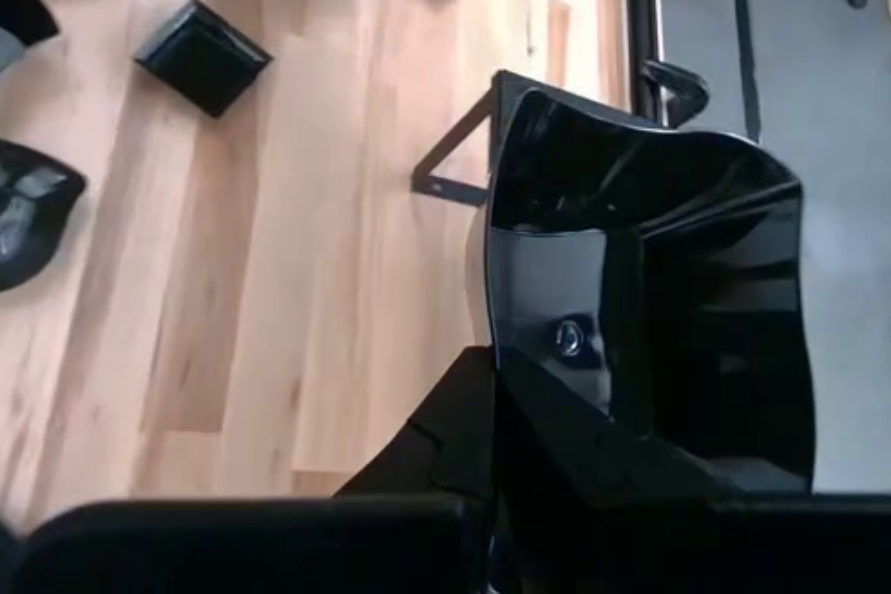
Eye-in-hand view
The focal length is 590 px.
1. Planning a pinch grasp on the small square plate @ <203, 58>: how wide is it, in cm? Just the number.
6.1
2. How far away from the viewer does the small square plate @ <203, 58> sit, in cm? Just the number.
37.8
